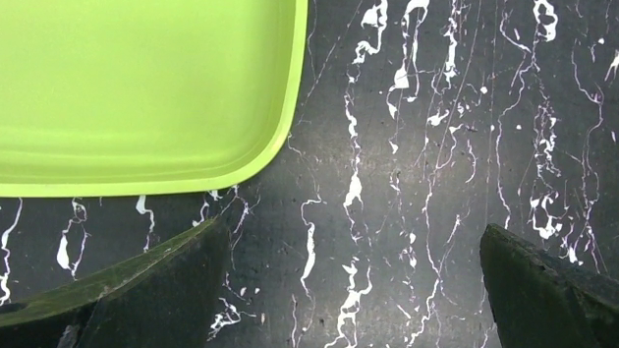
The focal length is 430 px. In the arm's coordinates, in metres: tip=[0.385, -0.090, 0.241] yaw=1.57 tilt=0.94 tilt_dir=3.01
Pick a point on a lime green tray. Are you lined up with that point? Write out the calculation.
Lime green tray: pixel (127, 39)
Spot straight below the gripper: (310, 211)
Error right in the picture: about -0.153 m
Error up in the picture: about 0.141 m
Picture right, in the arm's axes = (cos(yaw), sin(yaw)) = (cos(1.57), sin(1.57)) = (0.001, 1.000)
Picture up, in the arm's axes = (-sin(yaw), cos(yaw)) = (-1.000, 0.001)
Move = error right * picture right + error up * picture up = -0.153 * (0.001, 1.000) + 0.141 * (-1.000, 0.001) = (-0.141, -0.153) m
New position = tip + move = (0.385, -0.090) + (-0.141, -0.153) = (0.244, -0.243) m
Distance to move = sqrt((-0.141)^2 + (-0.153)^2) = 0.208 m
Lined up (within 0.02 m)? 0.208 >= 0.02, so no
